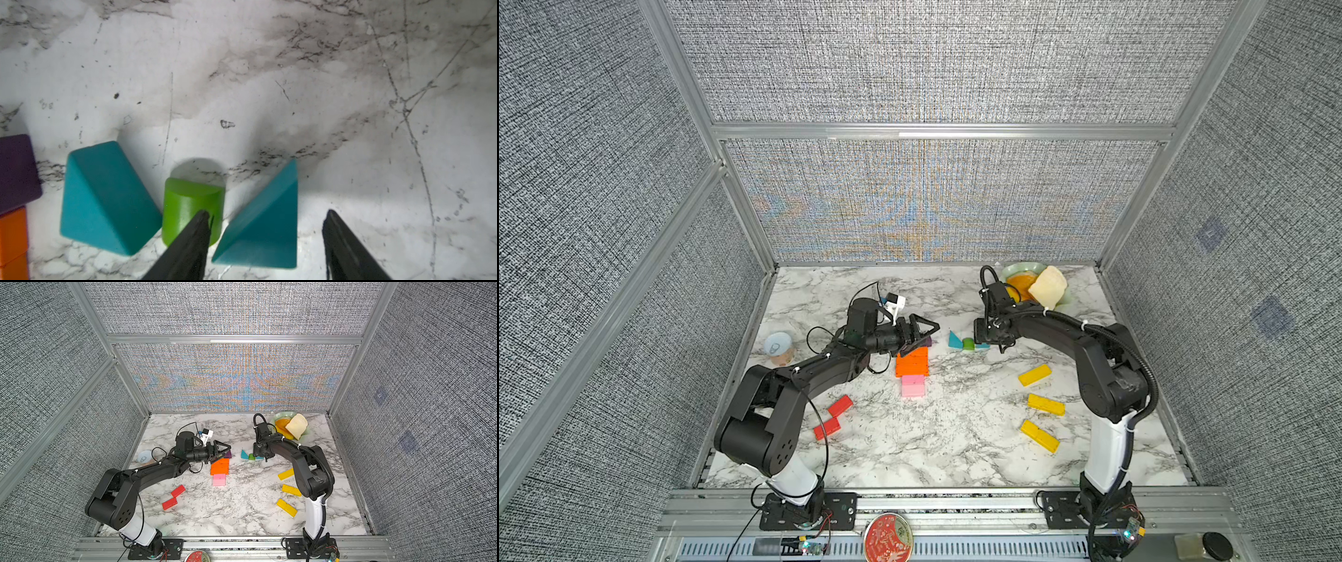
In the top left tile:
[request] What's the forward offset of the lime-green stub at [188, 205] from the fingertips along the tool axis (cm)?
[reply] 1.3 centimeters
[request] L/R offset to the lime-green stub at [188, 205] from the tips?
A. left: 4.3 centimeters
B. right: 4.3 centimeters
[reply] A
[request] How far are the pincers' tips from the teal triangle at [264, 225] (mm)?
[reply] 4 millimeters
